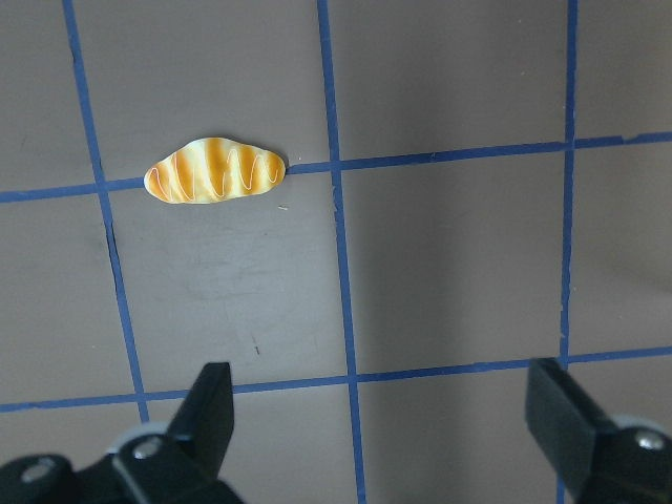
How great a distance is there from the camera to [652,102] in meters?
0.491

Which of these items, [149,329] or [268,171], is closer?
[268,171]

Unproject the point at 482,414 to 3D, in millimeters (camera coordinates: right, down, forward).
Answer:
(160, 190, 569)

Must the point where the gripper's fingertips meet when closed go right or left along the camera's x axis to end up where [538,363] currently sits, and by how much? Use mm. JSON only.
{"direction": "right", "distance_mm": 43}

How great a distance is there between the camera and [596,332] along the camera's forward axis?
54.9 cm

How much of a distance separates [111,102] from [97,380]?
30.3cm

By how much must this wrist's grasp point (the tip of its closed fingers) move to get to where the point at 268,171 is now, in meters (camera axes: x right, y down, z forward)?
(-0.085, -0.115, 0.316)

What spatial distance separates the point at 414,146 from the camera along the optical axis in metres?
0.497

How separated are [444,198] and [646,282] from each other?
0.803 feet

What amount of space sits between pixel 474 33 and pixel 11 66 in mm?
448

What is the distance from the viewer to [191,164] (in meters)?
0.466

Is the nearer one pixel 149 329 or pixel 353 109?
pixel 353 109

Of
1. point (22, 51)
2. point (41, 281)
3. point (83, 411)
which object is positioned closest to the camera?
point (22, 51)

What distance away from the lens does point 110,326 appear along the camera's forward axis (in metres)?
0.535

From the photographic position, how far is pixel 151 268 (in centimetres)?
52.1

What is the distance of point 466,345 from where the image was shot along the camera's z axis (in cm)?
54.9

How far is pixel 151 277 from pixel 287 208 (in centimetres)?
16.4

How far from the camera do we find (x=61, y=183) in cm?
49.8

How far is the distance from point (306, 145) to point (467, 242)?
197mm

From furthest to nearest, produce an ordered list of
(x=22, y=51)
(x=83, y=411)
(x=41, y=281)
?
1. (x=83, y=411)
2. (x=41, y=281)
3. (x=22, y=51)

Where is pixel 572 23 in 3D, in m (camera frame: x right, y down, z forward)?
(0.220, -0.219, 0.473)

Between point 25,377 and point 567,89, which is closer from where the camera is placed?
point 567,89

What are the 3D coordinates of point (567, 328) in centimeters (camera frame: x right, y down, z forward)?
(24.8, 8.7, 54.7)

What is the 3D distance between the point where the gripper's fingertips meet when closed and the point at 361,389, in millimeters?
417

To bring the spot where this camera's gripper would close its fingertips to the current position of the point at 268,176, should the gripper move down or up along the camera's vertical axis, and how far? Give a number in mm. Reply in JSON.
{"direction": "up", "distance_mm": 110}

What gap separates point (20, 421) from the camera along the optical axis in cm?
56.0

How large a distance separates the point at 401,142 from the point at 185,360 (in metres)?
0.334
